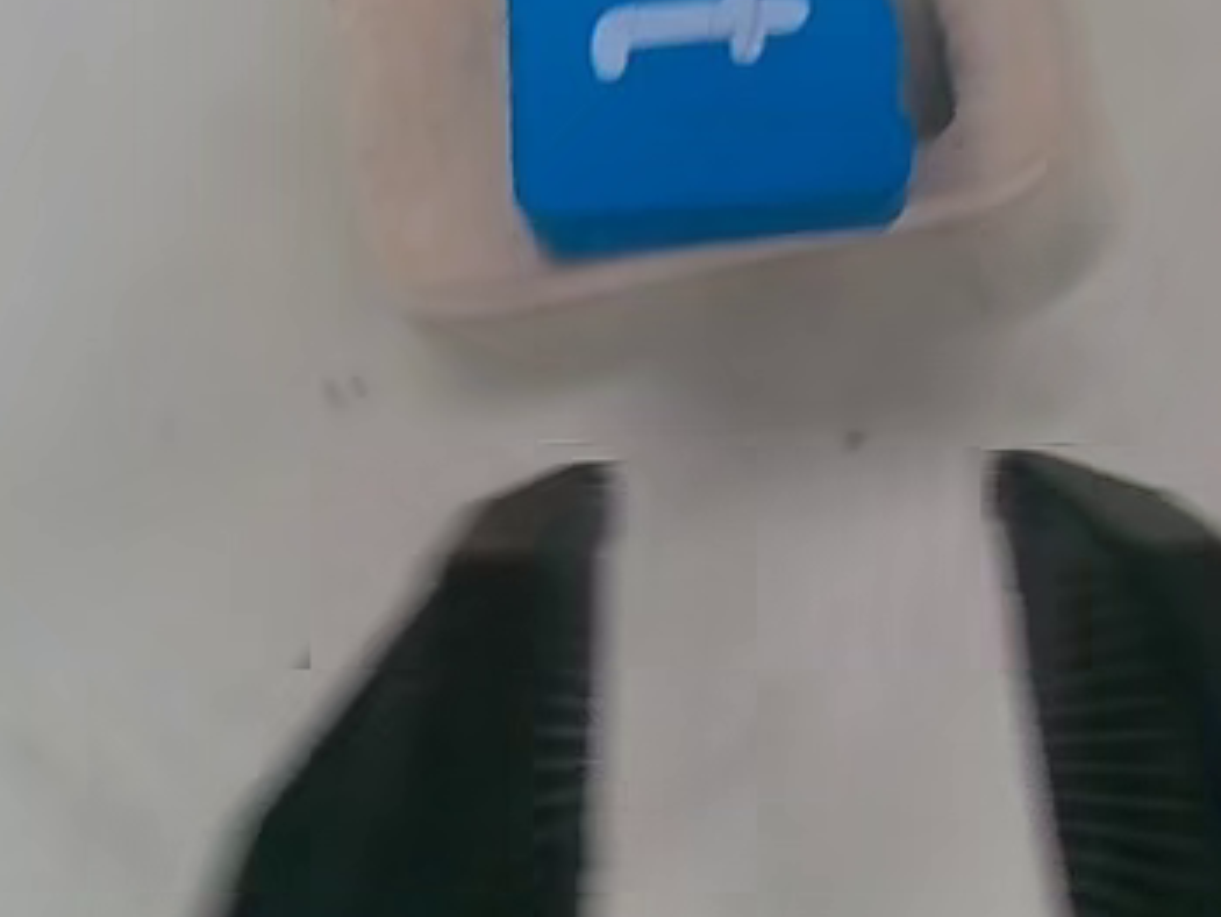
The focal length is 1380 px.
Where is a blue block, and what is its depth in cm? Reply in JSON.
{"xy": [706, 57], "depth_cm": 11.7}
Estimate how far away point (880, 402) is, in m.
0.131
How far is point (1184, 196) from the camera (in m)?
0.133
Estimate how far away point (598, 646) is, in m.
0.093
